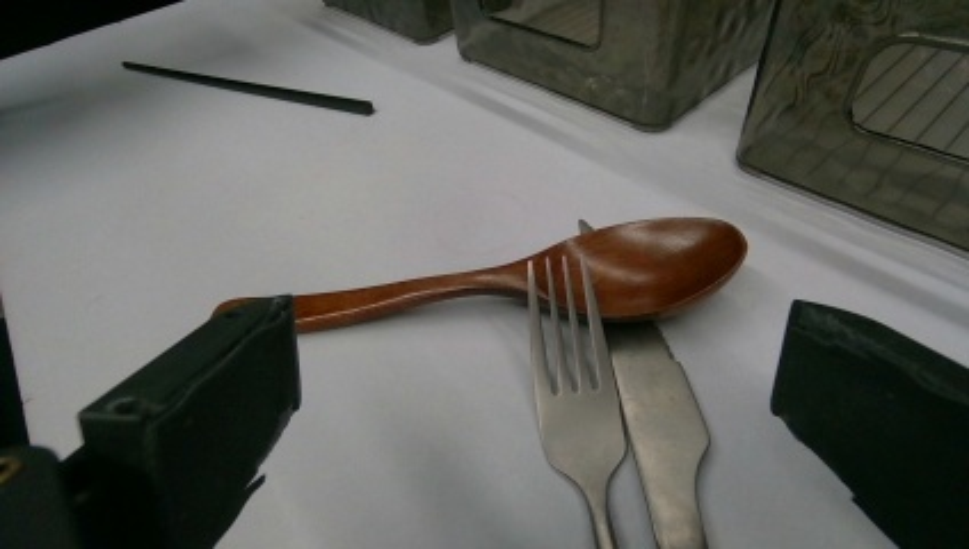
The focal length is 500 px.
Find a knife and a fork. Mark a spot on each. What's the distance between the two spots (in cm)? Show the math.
Knife: at (661, 408), depth ≈ 14.0 cm
Fork: at (577, 401), depth ≈ 14.4 cm
Gap in the image plane ≈ 2.3 cm
Depth gap = 14.4 − 14.0 = 0.4 cm
Distance = √(gap in the image plane² + depth gap²) = √(2.3² + 0.4²) = 2.3 cm
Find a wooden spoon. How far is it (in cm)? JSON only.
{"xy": [661, 261], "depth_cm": 15.2}
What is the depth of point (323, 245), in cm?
20.9
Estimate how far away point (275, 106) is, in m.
0.304
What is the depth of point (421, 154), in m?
0.245
